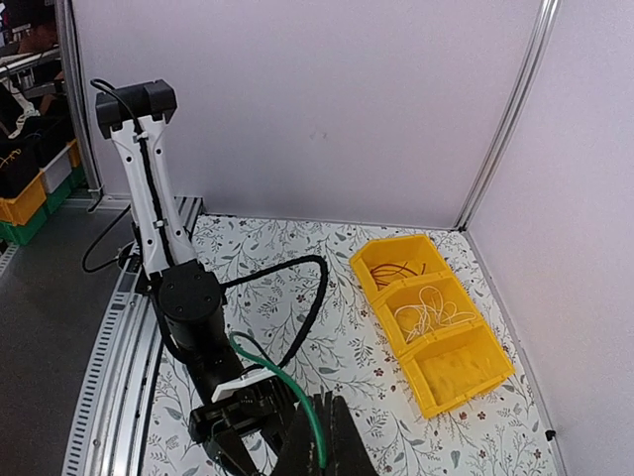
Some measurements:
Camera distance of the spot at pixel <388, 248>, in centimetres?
About 71.1 centimetres from the camera.
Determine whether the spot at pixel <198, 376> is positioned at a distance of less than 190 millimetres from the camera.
No.
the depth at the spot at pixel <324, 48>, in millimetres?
Looks like 609 millimetres.
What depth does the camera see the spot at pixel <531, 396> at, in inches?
About 20.8 inches.
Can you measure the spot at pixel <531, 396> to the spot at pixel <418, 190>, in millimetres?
About 572 millimetres apart.
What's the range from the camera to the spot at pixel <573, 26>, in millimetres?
461 millimetres, roughly.
